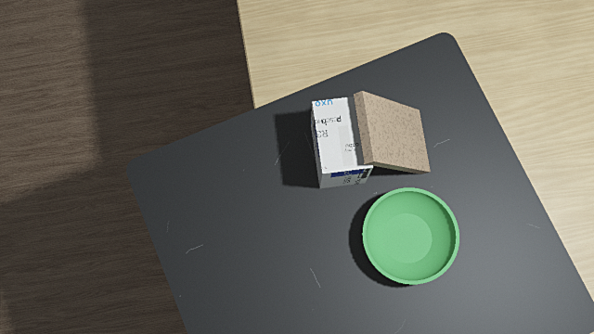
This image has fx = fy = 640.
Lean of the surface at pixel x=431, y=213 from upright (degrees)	48
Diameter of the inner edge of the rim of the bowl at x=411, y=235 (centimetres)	10.7
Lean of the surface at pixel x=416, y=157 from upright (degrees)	39
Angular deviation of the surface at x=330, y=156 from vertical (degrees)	90
